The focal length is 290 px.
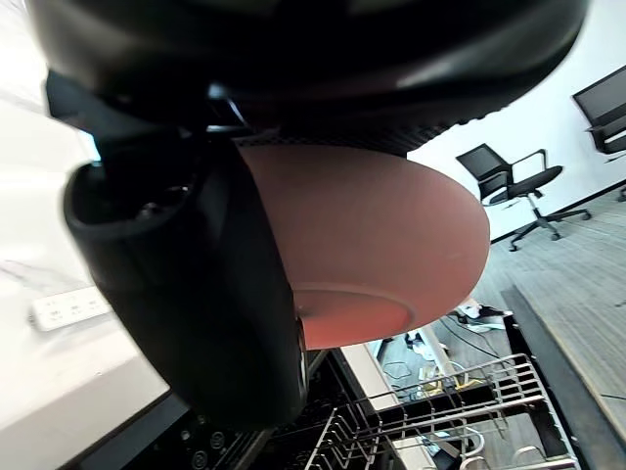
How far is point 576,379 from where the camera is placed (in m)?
0.243

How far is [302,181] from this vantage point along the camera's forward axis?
2.92 inches

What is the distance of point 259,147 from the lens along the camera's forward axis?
71 mm

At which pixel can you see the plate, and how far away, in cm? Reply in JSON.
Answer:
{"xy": [390, 245], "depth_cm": 8.5}

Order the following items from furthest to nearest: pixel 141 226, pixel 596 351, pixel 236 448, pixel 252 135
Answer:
pixel 596 351 > pixel 236 448 > pixel 252 135 > pixel 141 226

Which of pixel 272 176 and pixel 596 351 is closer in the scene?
pixel 272 176

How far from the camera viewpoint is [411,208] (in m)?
0.082

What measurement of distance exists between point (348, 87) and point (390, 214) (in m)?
0.037

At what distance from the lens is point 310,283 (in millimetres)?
84

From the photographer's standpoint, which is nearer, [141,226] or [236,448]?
[141,226]

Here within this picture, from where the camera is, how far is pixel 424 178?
3.14 inches

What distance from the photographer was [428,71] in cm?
5.2

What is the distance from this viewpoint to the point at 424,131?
0.218ft

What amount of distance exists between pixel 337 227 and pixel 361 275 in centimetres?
1.8

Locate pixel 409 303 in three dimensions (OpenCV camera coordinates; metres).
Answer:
(0.032, 0.022, 0.101)

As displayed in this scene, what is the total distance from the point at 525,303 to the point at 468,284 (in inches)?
15.56

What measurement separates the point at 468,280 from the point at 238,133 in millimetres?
87

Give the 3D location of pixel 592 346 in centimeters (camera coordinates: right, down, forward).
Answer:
(100.6, 38.8, 106.4)
